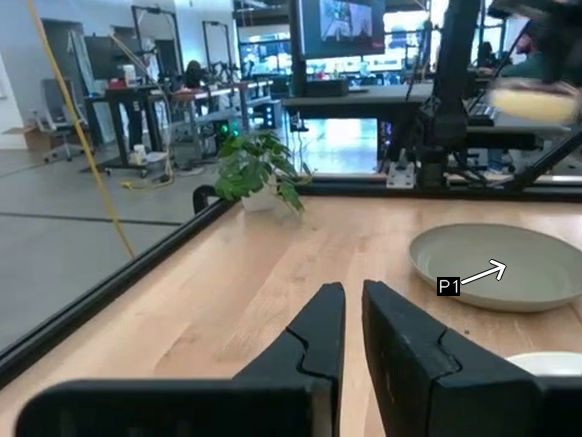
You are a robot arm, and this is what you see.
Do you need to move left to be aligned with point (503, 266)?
No.

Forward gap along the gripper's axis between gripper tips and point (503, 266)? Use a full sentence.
The approach-axis offset between the TCP and point (503, 266) is 31.5 cm.

